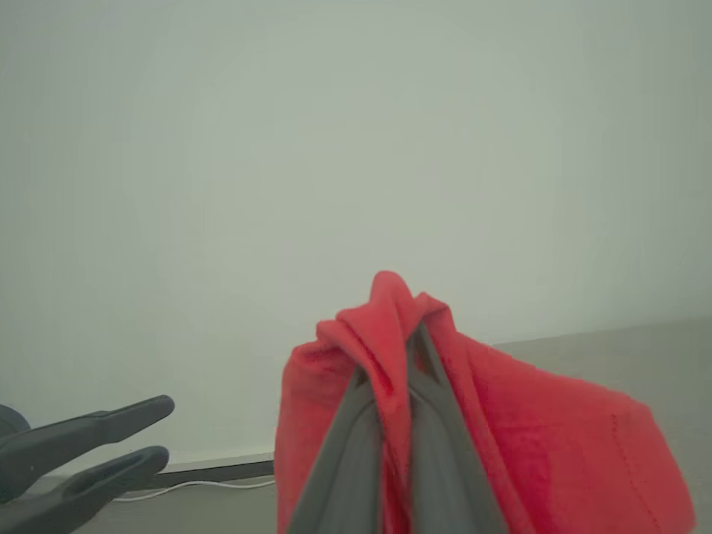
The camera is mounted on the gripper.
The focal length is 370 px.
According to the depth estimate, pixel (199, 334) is 0.795 m from the camera.
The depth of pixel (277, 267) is 0.750 m.
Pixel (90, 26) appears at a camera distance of 0.682 m.
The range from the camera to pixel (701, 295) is 0.704 m.
